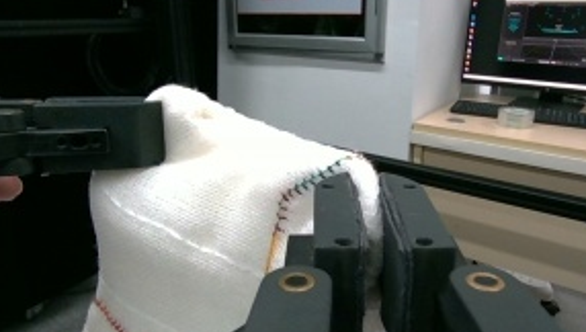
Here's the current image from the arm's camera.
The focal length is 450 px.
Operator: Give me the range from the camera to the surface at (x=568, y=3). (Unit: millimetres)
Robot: about 1347 millimetres
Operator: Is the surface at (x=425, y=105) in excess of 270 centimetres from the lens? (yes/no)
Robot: no
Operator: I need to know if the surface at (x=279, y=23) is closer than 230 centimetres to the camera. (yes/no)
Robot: yes
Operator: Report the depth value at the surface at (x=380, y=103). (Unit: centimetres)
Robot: about 138 centimetres
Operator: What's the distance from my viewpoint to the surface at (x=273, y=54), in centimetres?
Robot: about 159 centimetres
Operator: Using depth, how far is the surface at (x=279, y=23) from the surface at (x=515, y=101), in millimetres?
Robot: about 876 millimetres
